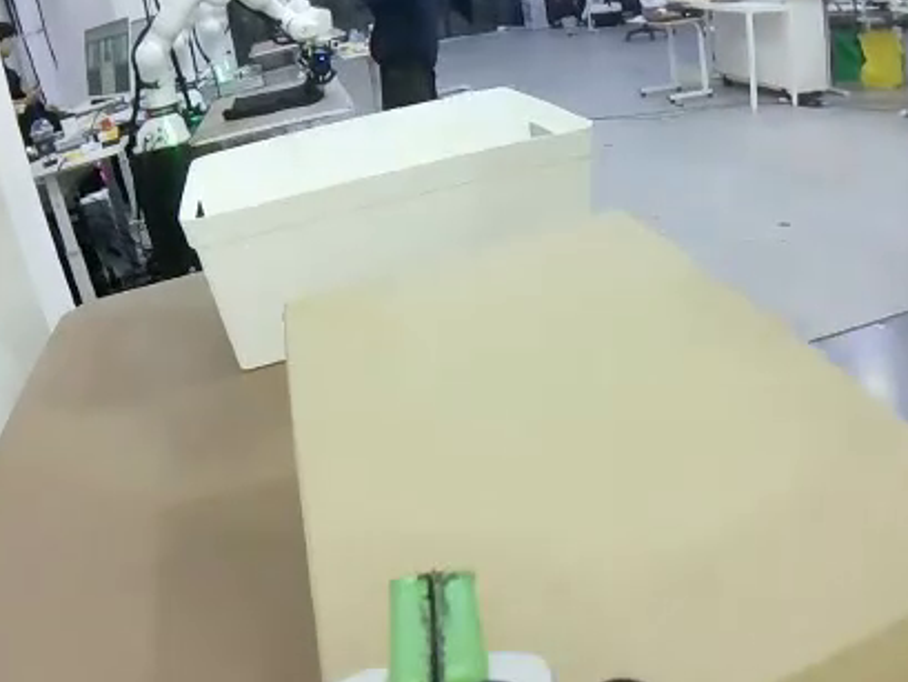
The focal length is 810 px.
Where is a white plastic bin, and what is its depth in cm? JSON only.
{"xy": [391, 205], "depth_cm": 63.4}
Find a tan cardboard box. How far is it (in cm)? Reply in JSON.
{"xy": [613, 449], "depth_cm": 29.7}
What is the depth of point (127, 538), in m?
0.49
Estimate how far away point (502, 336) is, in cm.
38.9
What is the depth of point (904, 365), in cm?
219.0
